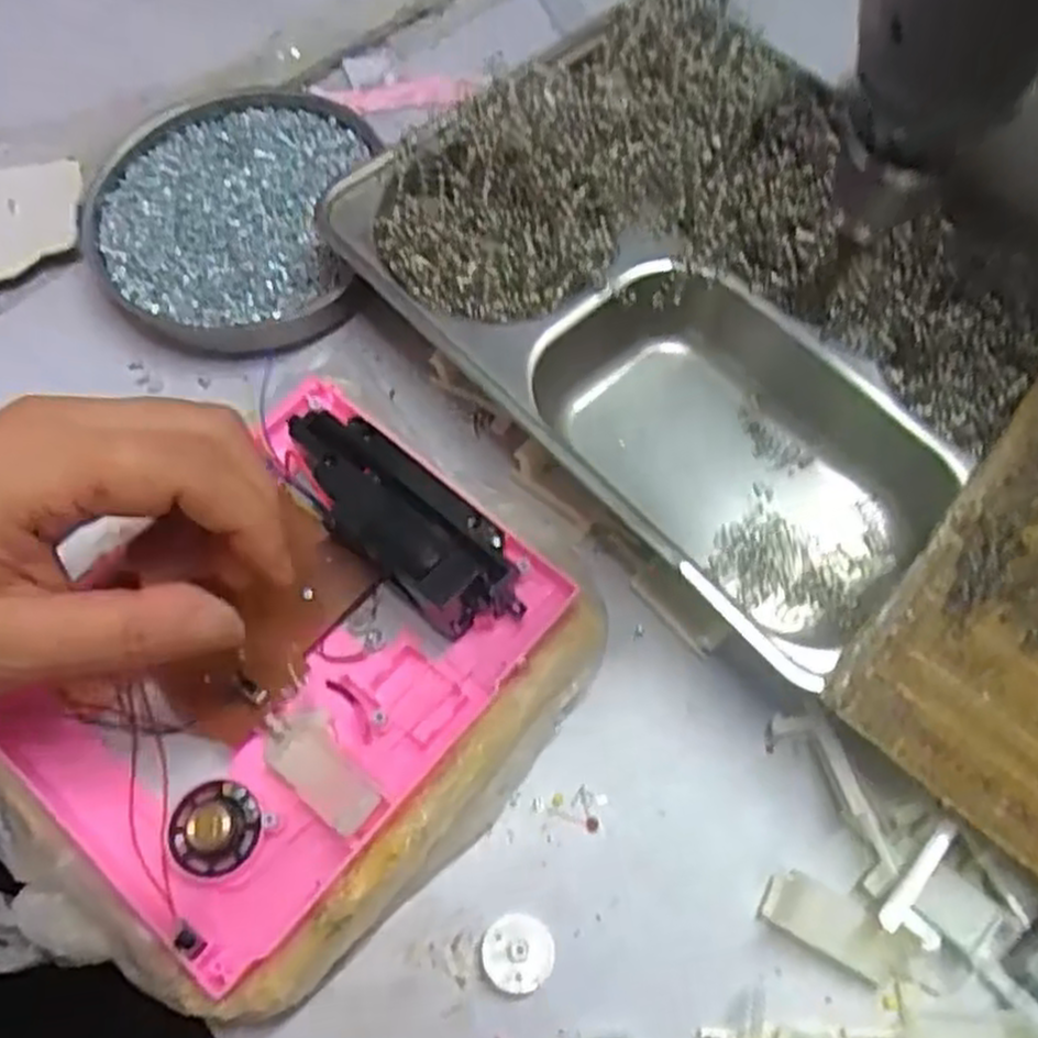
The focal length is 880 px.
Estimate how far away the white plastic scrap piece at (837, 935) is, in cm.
28.5
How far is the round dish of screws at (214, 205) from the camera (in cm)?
39.7
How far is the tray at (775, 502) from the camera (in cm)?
33.8
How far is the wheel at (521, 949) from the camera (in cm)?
28.6
